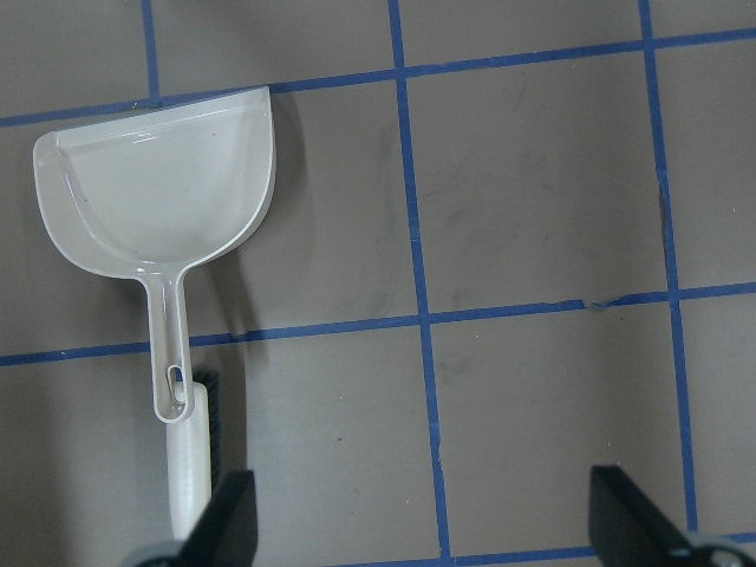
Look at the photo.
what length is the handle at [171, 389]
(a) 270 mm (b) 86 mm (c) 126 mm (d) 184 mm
(c) 126 mm
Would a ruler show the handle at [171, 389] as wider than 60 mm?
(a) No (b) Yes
(a) No
